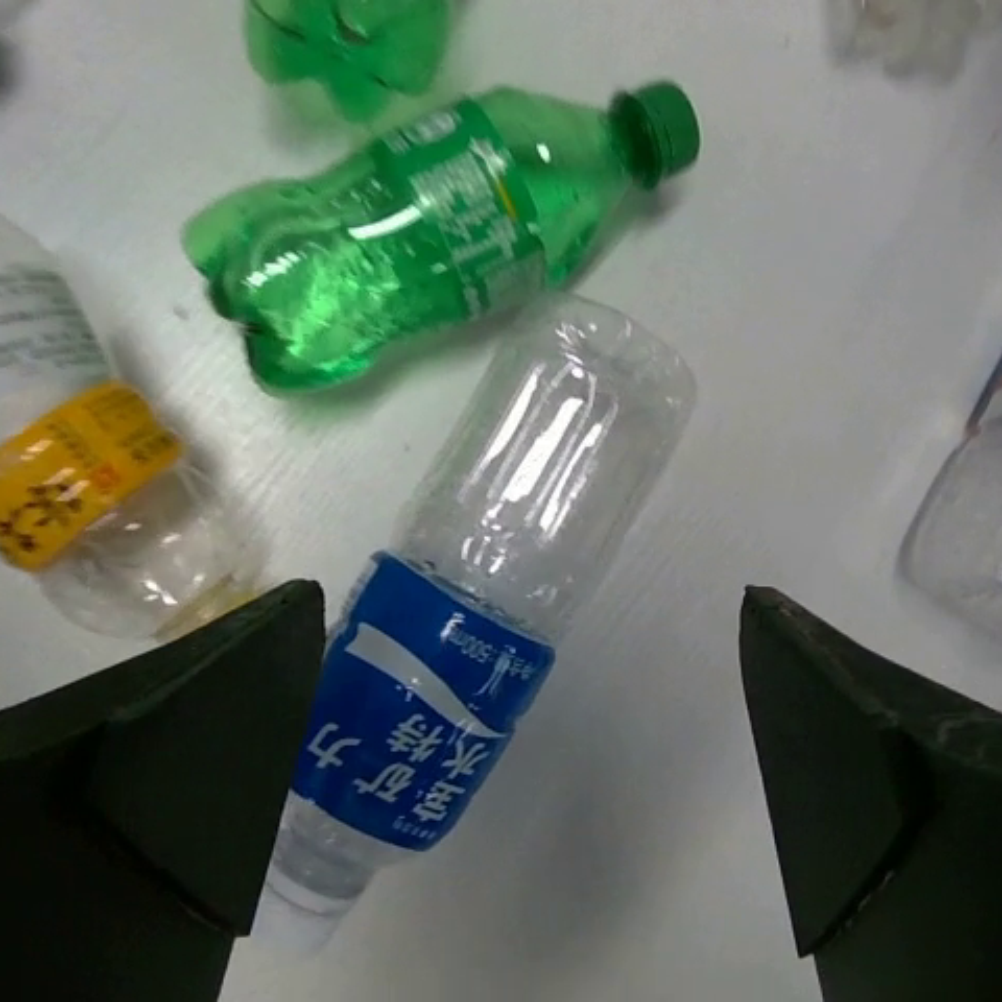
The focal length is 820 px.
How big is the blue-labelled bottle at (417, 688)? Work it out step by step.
Physical span ≈ 22.0 cm
Edges: (277, 935), (629, 319)
Span in the image = √((629 - 277)² + (935 - 319)²) = 709 px
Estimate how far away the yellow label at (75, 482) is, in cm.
19.8
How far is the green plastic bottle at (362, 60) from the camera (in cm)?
23.7
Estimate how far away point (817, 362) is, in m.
0.317
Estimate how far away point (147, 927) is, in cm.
8.9
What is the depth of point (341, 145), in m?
0.279
